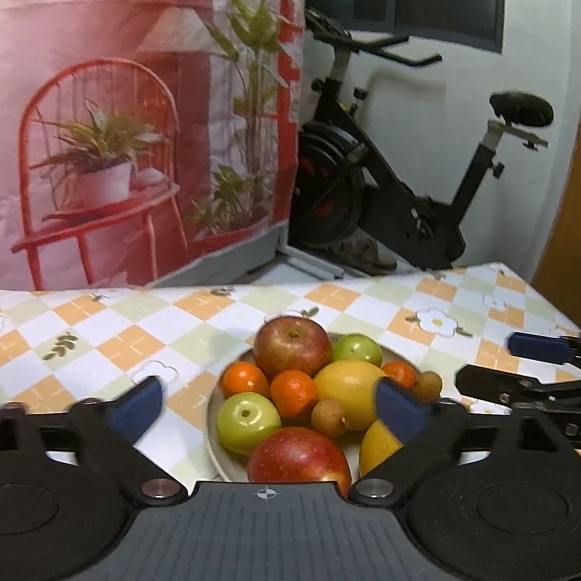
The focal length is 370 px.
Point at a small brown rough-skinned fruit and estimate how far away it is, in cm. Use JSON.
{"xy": [327, 417], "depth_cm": 23.4}
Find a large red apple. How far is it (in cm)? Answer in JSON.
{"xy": [294, 455], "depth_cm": 20.1}
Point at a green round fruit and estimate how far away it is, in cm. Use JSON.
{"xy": [249, 417], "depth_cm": 24.3}
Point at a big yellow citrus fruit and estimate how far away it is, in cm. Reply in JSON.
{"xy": [346, 380], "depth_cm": 25.9}
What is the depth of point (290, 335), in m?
0.29
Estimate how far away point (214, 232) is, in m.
1.10
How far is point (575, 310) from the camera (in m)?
0.64
